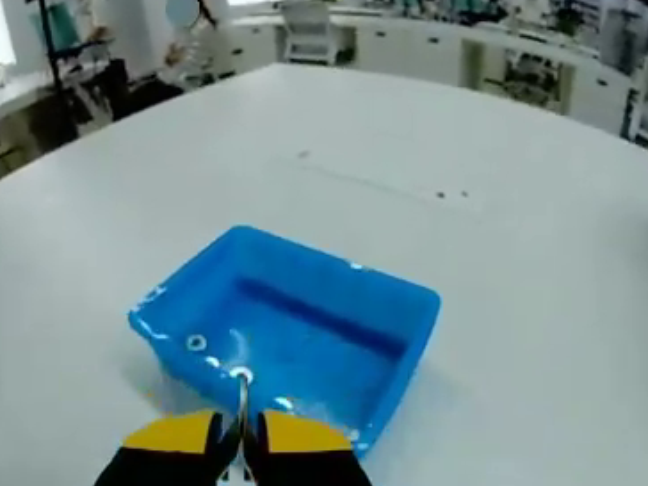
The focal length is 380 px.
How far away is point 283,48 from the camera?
2.825m

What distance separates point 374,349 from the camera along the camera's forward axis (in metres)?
0.260

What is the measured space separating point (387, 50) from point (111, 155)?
232.5 cm

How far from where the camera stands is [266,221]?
389 mm

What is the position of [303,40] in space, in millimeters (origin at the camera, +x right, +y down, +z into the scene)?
(-90, -1568, 2635)

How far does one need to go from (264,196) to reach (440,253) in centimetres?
20.7

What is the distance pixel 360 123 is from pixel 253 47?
9.223 ft

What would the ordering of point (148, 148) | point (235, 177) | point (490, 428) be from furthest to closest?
point (148, 148), point (235, 177), point (490, 428)

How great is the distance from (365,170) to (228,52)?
3.238 meters

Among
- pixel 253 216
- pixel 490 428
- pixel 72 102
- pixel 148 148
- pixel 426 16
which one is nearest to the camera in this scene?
pixel 490 428

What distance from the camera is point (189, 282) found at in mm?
257

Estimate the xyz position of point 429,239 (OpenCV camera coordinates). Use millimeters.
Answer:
(106, -3, 366)

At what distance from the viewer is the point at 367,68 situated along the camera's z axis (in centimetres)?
252.2

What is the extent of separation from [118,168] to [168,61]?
6.210 feet

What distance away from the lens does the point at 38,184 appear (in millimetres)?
477

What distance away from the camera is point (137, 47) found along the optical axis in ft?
12.018

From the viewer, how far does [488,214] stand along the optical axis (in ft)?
1.321

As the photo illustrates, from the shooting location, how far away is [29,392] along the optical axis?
0.665ft

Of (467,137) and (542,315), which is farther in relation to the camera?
(467,137)

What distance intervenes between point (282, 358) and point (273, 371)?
1.2cm

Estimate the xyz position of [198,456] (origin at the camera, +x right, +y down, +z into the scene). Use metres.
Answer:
(-0.026, 0.049, 0.072)

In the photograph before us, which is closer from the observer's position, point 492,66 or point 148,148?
point 148,148

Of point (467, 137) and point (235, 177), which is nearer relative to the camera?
point (235, 177)
